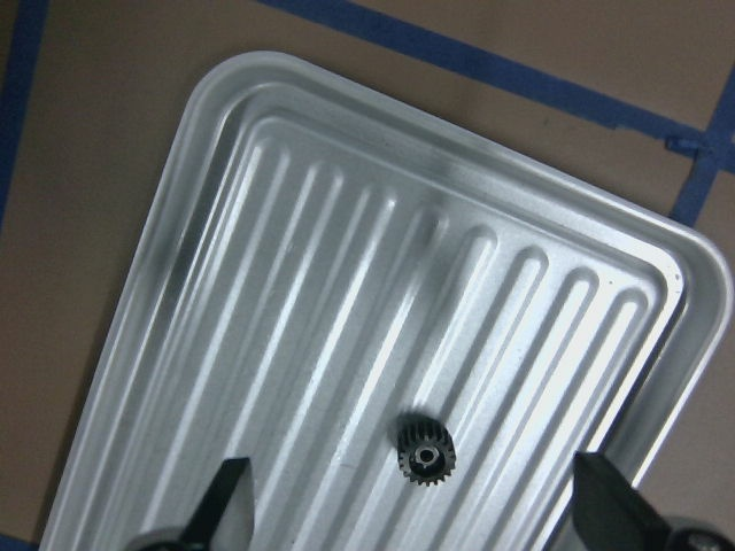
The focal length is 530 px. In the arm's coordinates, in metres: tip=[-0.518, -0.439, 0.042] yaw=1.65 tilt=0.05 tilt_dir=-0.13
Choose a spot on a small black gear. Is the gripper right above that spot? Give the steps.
Small black gear: at (427, 458)
Spot straight below the gripper: (403, 414)
Gap right in the picture ≈ 0.008 m
Gap up in the picture ≈ -0.015 m
Picture right, in the arm's axes = (cos(yaw), sin(yaw)) = (cos(1.65), sin(1.65)) = (-0.079, 0.997)
Picture up, in the arm's axes = (-sin(yaw), cos(yaw)) = (-0.997, -0.079)
Move = gap right · picture right + gap up · picture up = 0.008 · (-0.079, 0.997) + (-0.015) · (-0.997, -0.079) = (0.014, 0.009) m
Target = tip + move = (-0.518, -0.439) + (0.014, 0.009) = (-0.504, -0.430) m
Distance to move = √(0.014² + 0.009²) = 0.017 m
Lined up (within 0.02 m)? 0.017 < 0.02, so yes
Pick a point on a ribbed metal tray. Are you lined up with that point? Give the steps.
Ribbed metal tray: at (353, 264)
Spot straight below the gripper: (403, 414)
Gap right in the picture ≈ -0.018 m
Gap up in the picture ≈ 0.058 m
Picture right, in the arm's axes = (cos(yaw), sin(yaw)) = (cos(1.65), sin(1.65)) = (-0.079, 0.997)
Picture up, in the arm's axes = (-sin(yaw), cos(yaw)) = (-0.997, -0.079)
Move = gap right · picture right + gap up · picture up = -0.018 · (-0.079, 0.997) + 0.058 · (-0.997, -0.079) = (-0.056, -0.023) m
Target = tip + move = (-0.518, -0.439) + (-0.056, -0.023) = (-0.574, -0.462) m
Distance to move = √((-0.056)² + (-0.023)²) = 0.061 m
Lined up (within 0.02 m)? 0.061 ≥ 0.02, so no
